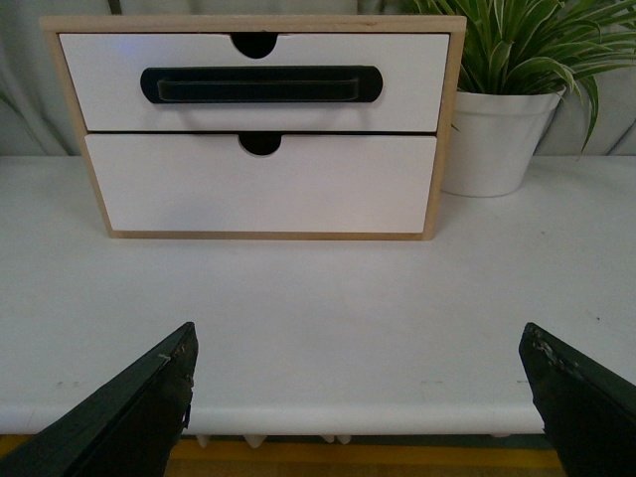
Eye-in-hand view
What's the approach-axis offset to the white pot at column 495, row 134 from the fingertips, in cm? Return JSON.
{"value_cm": 39.1}
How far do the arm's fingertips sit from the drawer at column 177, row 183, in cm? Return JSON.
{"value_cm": 33.0}
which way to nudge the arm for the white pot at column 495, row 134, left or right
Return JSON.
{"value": "right"}
